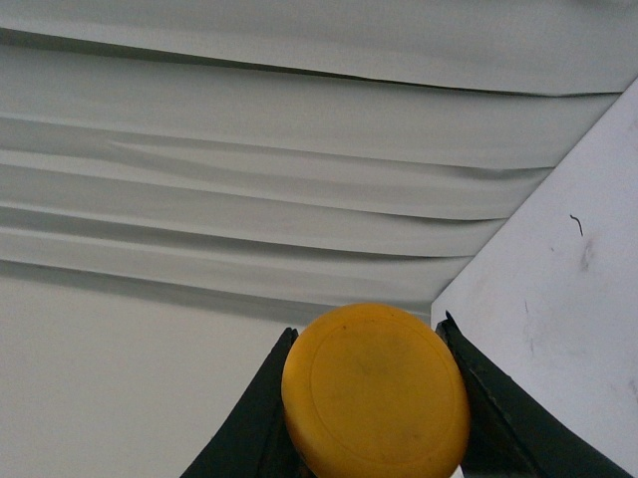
Judging by depth only, is the spot at pixel 601,425 nearer to the viewer than the spot at pixel 4,122?
Yes
From this vantage point, how far off is the spot at pixel 164,260? Round it. Say it as you would aloud.
Twenty-nine inches
How far off is the spot at pixel 431,357 from whoever took this picture? Round it. Say it as you would aloud.
Three inches
So how far is the spot at pixel 461,201 from the spot at pixel 431,357? Round it. Say it as you would aloud.
Nineteen inches
Is the separation between the spot at pixel 461,201 and the camera under 46 inches?
Yes
